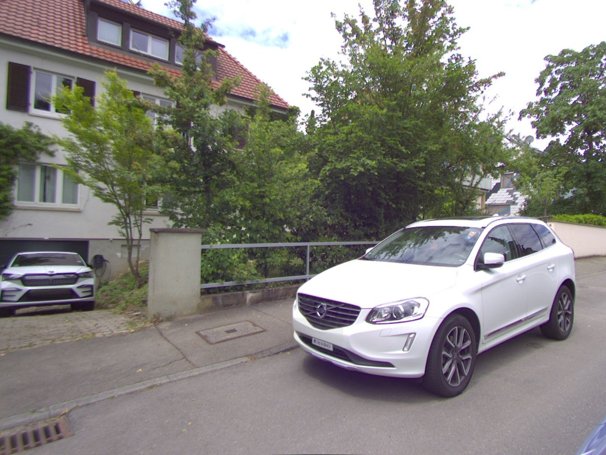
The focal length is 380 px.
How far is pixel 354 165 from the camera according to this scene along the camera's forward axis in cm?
757

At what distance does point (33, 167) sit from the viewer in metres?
13.2

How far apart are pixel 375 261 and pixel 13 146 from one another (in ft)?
43.5

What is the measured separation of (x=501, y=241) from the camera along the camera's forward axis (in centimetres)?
460

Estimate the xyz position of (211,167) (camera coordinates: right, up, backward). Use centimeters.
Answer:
(-168, 107, -700)

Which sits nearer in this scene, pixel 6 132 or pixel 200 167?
pixel 200 167

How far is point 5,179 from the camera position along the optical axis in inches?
484

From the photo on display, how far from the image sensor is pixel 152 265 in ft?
19.0

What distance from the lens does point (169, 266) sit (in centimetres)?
582

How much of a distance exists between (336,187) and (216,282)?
4.14m

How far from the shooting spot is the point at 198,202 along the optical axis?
7920mm

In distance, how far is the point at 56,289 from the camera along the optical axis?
28.2 feet

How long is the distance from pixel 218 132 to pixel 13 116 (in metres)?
9.93

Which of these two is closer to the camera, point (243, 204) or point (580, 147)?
point (243, 204)

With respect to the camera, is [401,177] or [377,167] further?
[401,177]

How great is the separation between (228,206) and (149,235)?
891cm

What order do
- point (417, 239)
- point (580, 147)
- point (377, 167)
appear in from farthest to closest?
point (580, 147) > point (377, 167) > point (417, 239)

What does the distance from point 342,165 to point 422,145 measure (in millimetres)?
2101

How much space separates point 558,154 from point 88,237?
25926mm

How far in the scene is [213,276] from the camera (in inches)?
264

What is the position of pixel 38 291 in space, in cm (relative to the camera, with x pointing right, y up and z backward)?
(-571, -132, -842)

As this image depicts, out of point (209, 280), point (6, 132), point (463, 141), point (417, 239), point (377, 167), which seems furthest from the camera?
point (6, 132)

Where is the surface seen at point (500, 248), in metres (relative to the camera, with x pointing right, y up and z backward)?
(2.53, -0.26, -4.71)
